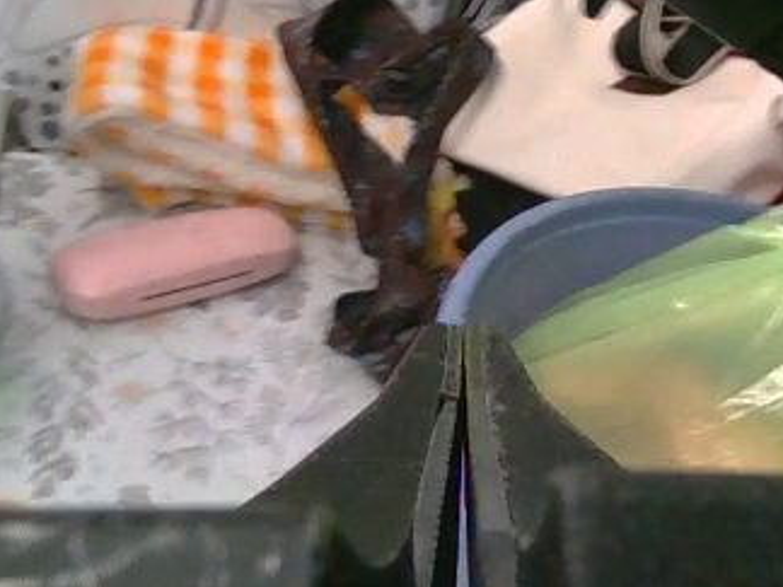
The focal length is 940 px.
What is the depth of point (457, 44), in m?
0.724
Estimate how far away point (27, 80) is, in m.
0.758
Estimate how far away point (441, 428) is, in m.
0.101
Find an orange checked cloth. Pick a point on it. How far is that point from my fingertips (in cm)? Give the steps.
Where the fingertips would meet: at (460, 339), depth ≈ 14.9 cm
Orange checked cloth: at (184, 114), depth ≈ 64.5 cm
Forward = object depth - fingertip depth = 64.5 - 14.9 = 49.6 cm
Right of the fingertips ≈ -18.9 cm
Down from the fingertips ≈ -9.3 cm
Straight-line distance = sqrt(forward^2 + right^2 + down^2) = sqrt(49.6^2 + (-18.9)^2 + (-9.3)^2) = 53.9 cm
